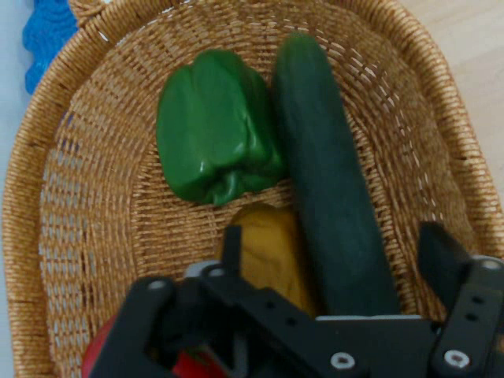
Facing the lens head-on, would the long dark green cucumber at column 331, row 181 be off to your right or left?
left
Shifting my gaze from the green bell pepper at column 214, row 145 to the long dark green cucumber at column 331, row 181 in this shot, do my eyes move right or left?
right
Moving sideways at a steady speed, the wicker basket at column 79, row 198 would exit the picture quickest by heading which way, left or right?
left
